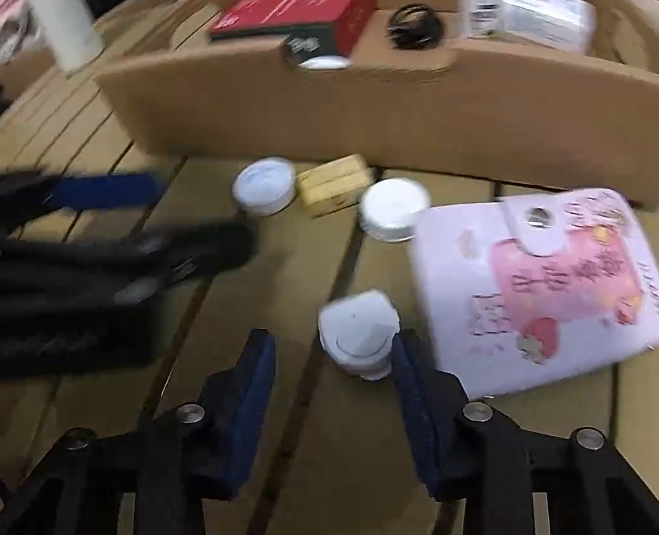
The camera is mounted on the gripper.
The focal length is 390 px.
**Question:** Of the two, the spot at pixel (215,167) and the spot at pixel (386,272), which one is farther back?
**Answer:** the spot at pixel (215,167)

**Question:** Find the distance between the spot at pixel (104,428) and the camera. Spell it out.
**Answer:** fourteen centimetres

**Question:** Report the depth difference of the spot at pixel (430,133) with respect to the spot at pixel (514,55). Spell it out.
**Answer:** four centimetres

**Question:** Range to the spot at pixel (342,504)? Spell it out.
**Answer:** eleven centimetres

**Question:** What's the distance to the spot at pixel (430,348) from the camera position? Spell it out.
**Answer:** fourteen centimetres

**Question:** dist the spot at pixel (514,55) to the spot at pixel (342,504)? Spell it out.
**Answer:** seventeen centimetres

